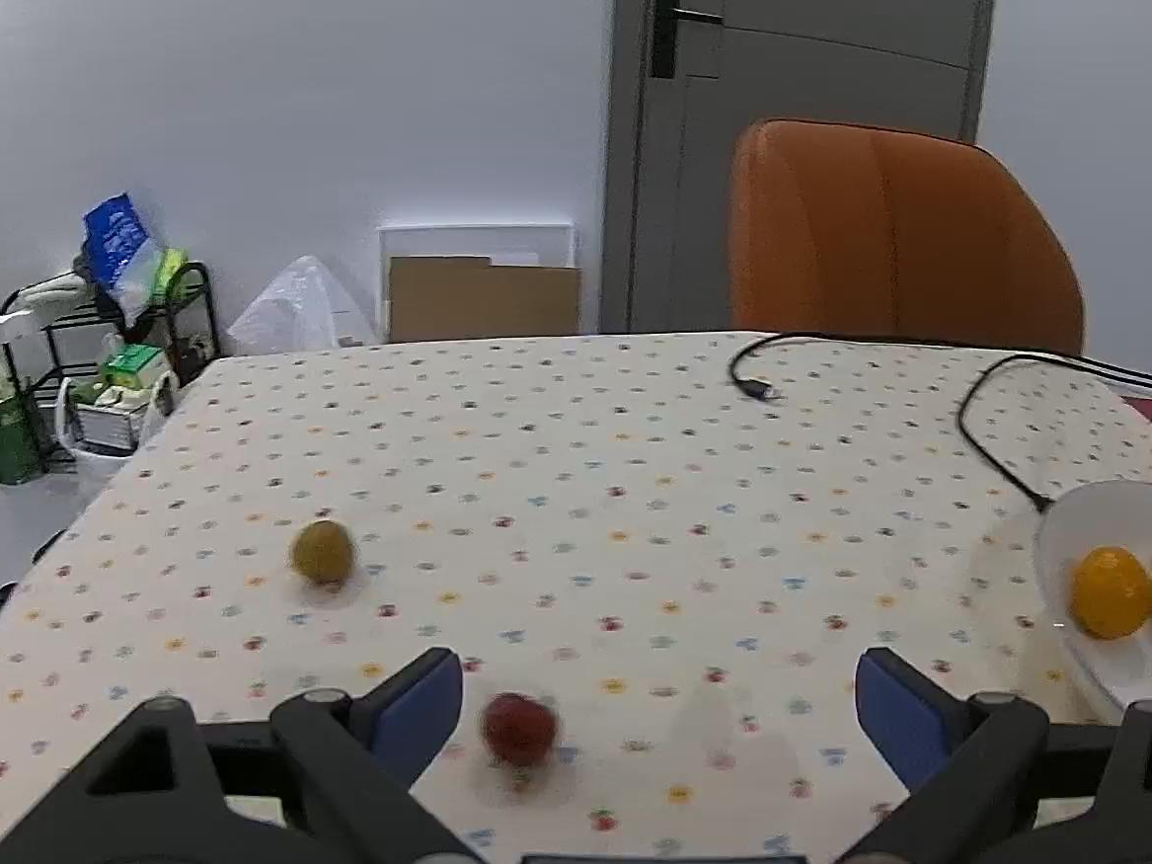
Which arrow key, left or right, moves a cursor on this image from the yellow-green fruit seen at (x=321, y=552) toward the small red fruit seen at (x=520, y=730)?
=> right
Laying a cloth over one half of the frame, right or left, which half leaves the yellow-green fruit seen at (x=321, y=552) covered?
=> left
